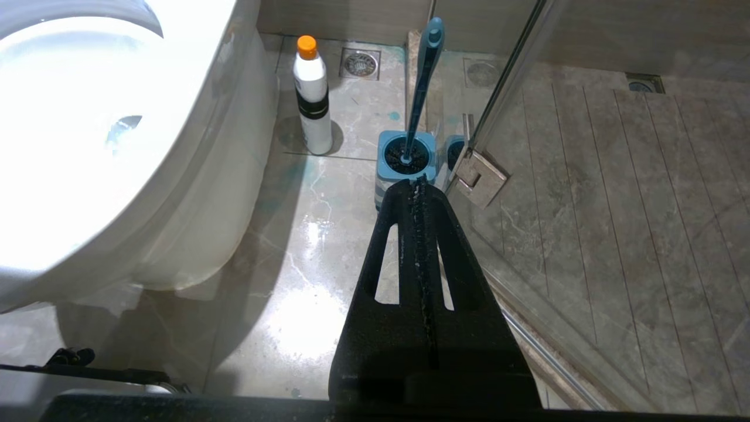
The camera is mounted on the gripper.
**Ignore everything else; how wide is the cleaner, in cm? Roughly is fine.**
6 centimetres

**Tell me how far into the scene the cleaner sits, measured from the camera. Use cm. Roughly is fine.**
67 centimetres

